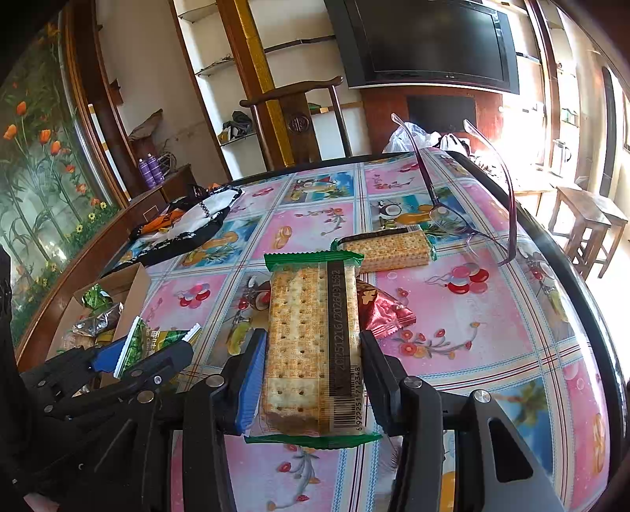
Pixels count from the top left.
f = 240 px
1. What's the camera depth reading for the surface at column 356, row 475?
10.8 centimetres
2. Measure the surface at column 425, row 173 to the surface at column 412, row 337, straight line.
18.9 centimetres
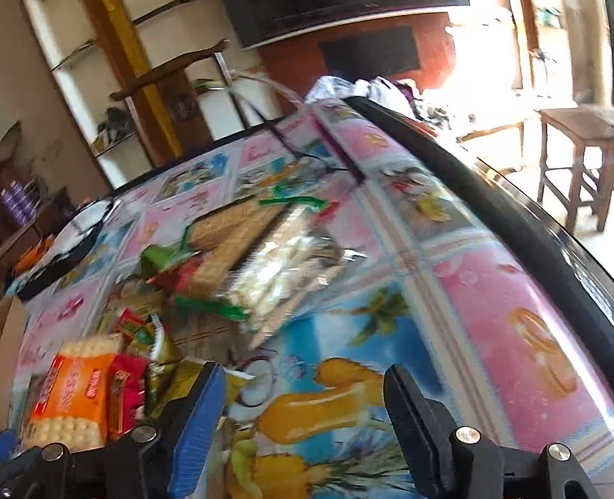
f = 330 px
3. What's the camera depth reading for the surface at column 534, row 73?
149.8 centimetres
4. Measure the surface at column 335, row 180 to the surface at column 578, row 175, straight line.
125.6 centimetres
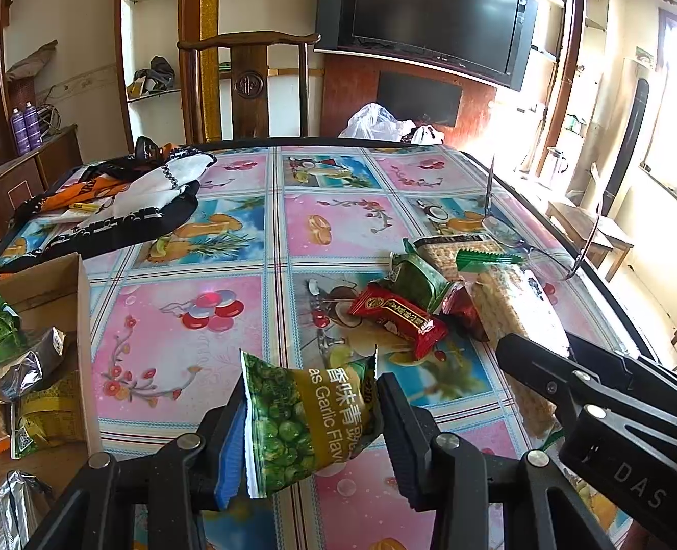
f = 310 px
5. What's the camera depth reading for the surface at column 221, row 314?
21.4 centimetres
6. Measure the surface at column 135, row 324 to the surface at column 379, row 97, straight line.
159.0 centimetres
